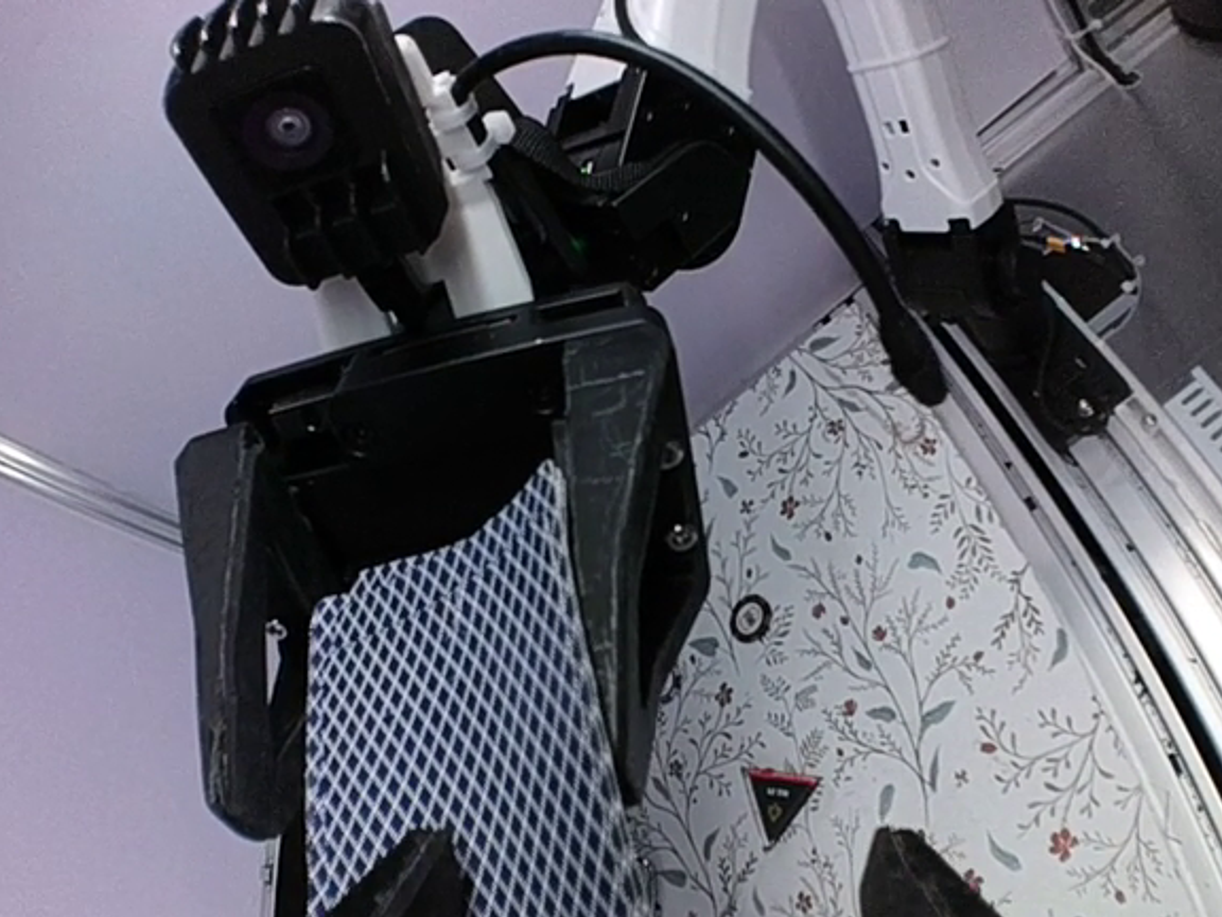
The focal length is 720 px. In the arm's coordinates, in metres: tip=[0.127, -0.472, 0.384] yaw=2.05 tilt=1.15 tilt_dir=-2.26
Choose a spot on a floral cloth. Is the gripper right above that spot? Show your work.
Floral cloth: pixel (911, 678)
Spot straight below the gripper: (660, 866)
Error right in the picture ≈ -0.104 m, ignoring height (the point only appears right of the landing spot because of the viewpoint)
Error up in the picture ≈ 0.135 m
Picture right, in the arm's axes = (cos(yaw), sin(yaw)) = (cos(2.05), sin(2.05)) = (-0.461, 0.887)
Picture up, in the arm's axes = (-sin(yaw), cos(yaw)) = (-0.887, -0.461)
Move = error right × picture right + error up × picture up = -0.104 × (-0.461, 0.887) + 0.135 × (-0.887, -0.461) = (-0.072, -0.154) m
Target = tip + move = (0.127, -0.472) + (-0.072, -0.154) = (0.055, -0.626) m
Distance to move = √((-0.072)² + (-0.154)²) = 0.170 m
Lined up (within 0.02 m)? 0.170 ≥ 0.02, so no
